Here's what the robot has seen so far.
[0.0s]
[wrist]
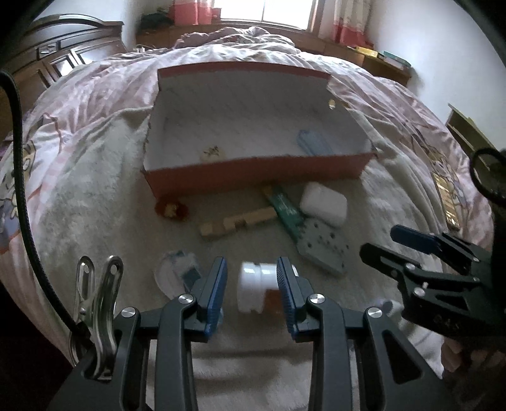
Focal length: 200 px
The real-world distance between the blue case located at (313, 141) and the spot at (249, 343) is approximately 257 millimetres.
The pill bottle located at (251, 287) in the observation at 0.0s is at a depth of 129 millimetres.
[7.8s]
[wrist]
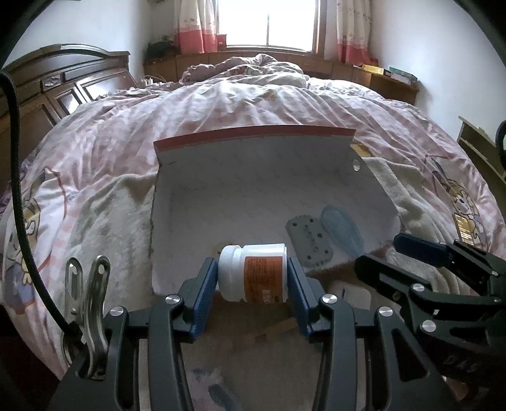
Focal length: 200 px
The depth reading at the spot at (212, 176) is 262 millimetres.
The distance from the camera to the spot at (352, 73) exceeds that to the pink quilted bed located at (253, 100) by 1339 millimetres.
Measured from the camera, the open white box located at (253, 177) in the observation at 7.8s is 282 millimetres away.
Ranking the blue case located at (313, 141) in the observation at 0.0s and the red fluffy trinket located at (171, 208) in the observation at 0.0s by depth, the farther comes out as the blue case.
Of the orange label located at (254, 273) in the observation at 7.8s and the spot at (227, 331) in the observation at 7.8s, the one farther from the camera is the spot at (227, 331) in the observation at 7.8s.
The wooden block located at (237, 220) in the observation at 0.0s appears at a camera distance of 185 millimetres.
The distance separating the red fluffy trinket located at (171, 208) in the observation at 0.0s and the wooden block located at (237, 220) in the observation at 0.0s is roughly 67 millimetres.
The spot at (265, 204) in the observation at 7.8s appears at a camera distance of 260 millimetres.
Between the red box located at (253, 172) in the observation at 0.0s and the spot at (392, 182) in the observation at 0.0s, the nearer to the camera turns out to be the red box located at (253, 172) in the observation at 0.0s.
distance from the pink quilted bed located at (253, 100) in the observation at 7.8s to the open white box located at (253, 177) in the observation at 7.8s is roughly 298 millimetres
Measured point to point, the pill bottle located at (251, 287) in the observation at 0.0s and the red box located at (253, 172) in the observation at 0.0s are 111 millimetres apart.
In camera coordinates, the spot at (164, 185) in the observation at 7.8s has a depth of 230 millimetres.
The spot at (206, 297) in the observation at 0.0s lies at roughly 81 millimetres from the camera.
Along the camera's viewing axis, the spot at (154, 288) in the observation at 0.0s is 151 millimetres out.
